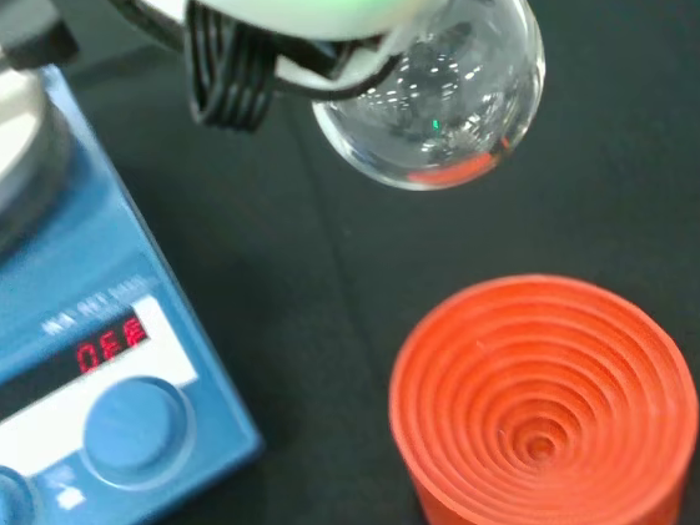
- What margin of depth does the point at (x=65, y=197) have over the point at (x=77, y=393)?
- 0.059 m.
- depth of the point at (x=361, y=400)
- About 0.321 m.
- Estimate the distance that separates the point at (x=65, y=197) and the point at (x=340, y=210).
- Roughly 0.133 m in a straight line.
- dist the point at (x=77, y=393) to the point at (x=26, y=351)?
- ~0.031 m
- Can you tell how far the point at (x=340, y=210) is from the camera?
- 0.399 m.
- What's the camera depth reading for the point at (x=26, y=351)?
- 0.303 m.
- Compare the depth of the point at (x=159, y=494) and the point at (x=282, y=418). Which is farther?
- That would be the point at (x=282, y=418).
